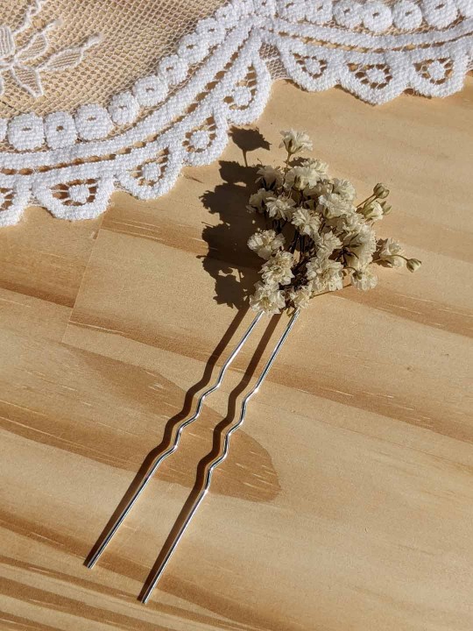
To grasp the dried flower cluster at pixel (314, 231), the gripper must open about 0.026 m.
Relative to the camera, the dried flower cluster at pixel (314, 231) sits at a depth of 0.135 m.
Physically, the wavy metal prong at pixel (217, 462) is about 0.053 m in length.
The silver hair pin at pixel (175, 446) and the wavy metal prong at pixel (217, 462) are 0.007 m apart.
